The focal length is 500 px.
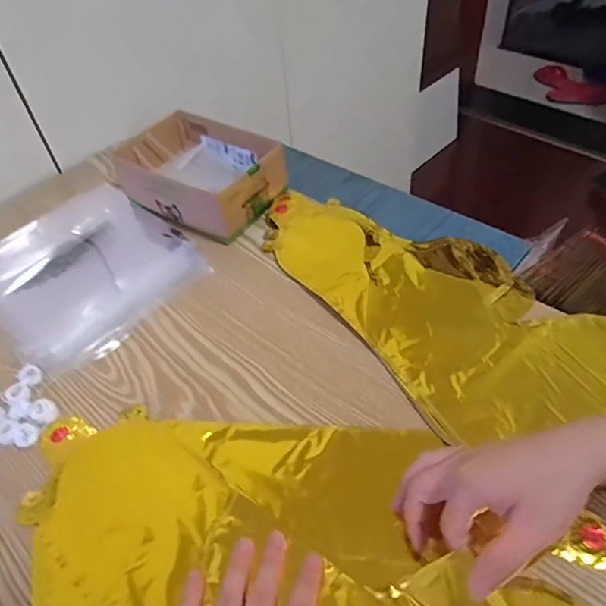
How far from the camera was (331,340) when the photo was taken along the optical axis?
0.48m

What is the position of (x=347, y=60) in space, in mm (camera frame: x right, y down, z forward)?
(125, -680, 1415)

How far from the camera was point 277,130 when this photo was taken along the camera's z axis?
1.00 metres

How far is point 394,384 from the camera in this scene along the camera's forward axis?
0.44 m

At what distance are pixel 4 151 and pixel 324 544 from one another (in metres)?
0.65

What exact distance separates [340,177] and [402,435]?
397mm

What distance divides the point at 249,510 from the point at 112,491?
0.11 meters

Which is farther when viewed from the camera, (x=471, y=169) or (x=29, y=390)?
(x=471, y=169)

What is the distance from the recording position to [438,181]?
2068mm

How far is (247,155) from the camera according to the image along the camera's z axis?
2.129ft

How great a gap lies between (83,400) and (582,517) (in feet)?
1.37

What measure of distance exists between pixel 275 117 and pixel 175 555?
822 mm

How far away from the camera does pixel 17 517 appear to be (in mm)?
389

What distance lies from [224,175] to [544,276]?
0.53 m

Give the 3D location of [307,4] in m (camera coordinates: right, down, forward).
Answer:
(0.012, -0.783, 1.324)

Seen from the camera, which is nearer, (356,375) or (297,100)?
(356,375)

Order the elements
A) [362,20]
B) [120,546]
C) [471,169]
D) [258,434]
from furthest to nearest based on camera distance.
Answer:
[471,169]
[362,20]
[258,434]
[120,546]

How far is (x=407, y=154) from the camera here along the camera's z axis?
153.5 cm

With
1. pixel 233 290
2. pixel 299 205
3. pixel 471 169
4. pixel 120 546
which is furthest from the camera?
pixel 471 169

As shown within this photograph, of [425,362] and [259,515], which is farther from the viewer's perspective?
[425,362]

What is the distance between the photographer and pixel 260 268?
561 mm

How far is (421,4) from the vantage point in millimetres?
1271

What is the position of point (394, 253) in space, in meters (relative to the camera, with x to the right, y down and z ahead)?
(0.097, -0.053, 0.541)
